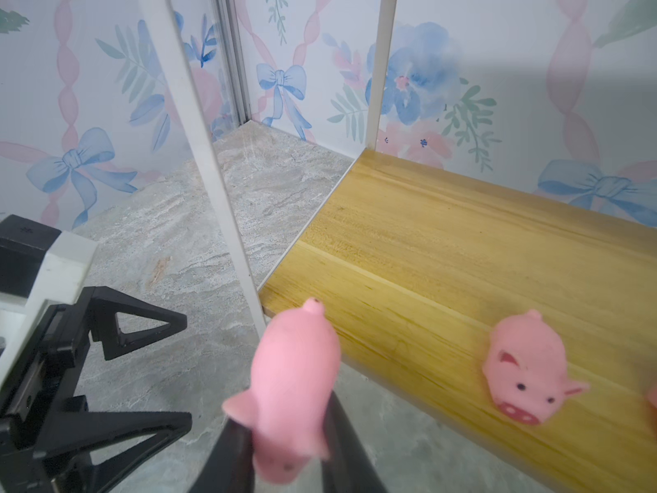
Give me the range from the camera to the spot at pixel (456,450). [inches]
roughly 11.2 in
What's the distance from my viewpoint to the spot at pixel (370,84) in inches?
roughly 19.8 in
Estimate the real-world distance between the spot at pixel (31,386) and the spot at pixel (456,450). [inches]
roughly 13.5 in
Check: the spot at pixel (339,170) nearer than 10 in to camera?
nope
